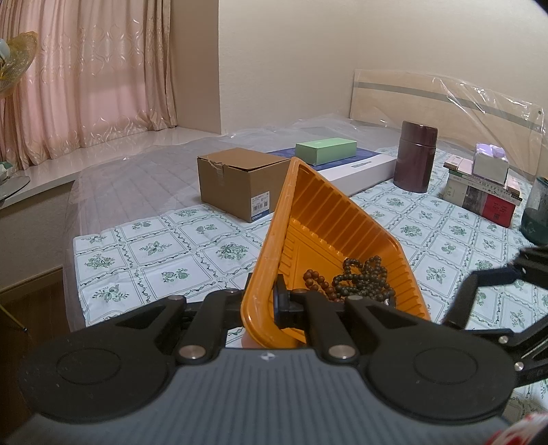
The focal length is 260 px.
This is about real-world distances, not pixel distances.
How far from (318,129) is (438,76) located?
1.035 metres

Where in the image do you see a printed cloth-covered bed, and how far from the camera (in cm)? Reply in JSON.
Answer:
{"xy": [164, 253], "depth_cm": 37.5}

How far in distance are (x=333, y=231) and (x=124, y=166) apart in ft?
2.755

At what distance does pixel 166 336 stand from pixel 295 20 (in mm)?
1766

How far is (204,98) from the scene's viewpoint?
1.319 metres

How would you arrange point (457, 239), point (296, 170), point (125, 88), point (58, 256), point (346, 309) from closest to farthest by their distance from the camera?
point (346, 309) → point (296, 170) → point (457, 239) → point (58, 256) → point (125, 88)

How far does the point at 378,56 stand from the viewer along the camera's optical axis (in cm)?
158.2

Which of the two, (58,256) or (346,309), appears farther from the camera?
(58,256)

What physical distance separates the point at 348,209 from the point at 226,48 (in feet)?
3.954

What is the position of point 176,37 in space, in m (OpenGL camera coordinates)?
(-0.637, 1.254, -1.378)

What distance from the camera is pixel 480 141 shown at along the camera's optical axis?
3.873ft

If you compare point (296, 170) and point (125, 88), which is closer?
point (296, 170)

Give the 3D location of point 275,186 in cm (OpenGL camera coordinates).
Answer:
(1.6, 5.8, -48.6)

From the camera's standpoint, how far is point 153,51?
141.2 centimetres

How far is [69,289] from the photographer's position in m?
0.284

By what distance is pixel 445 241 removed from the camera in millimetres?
405

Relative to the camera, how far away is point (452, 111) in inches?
50.40

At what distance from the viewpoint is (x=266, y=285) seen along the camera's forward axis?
113 millimetres
